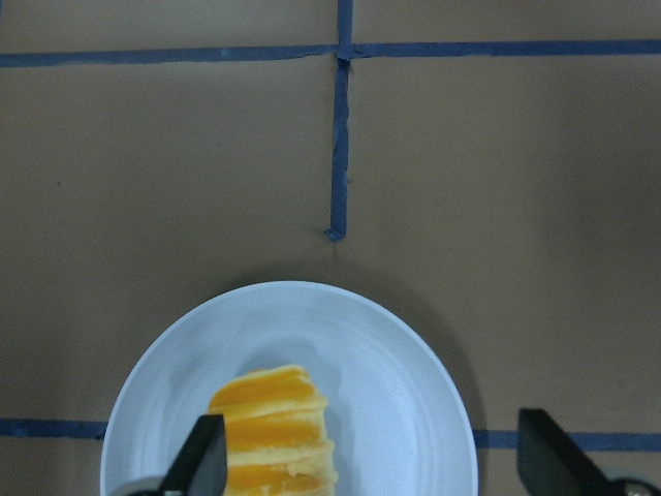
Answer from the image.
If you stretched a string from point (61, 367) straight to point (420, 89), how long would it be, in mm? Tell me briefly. Point (61, 367) and point (420, 89) are 283mm apart.
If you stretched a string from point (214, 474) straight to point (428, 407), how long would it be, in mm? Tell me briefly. Point (214, 474) and point (428, 407) are 163mm apart.
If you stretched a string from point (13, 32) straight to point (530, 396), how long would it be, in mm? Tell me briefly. Point (13, 32) and point (530, 396) are 409mm apart.
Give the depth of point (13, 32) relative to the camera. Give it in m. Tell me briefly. The estimated depth of point (13, 32) from the camera is 0.324m.
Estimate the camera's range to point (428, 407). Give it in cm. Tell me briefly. Relative to the camera, point (428, 407) sits at a depth of 26.7cm.
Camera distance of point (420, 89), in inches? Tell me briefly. Measured from the camera, point (420, 89) is 12.0in away.
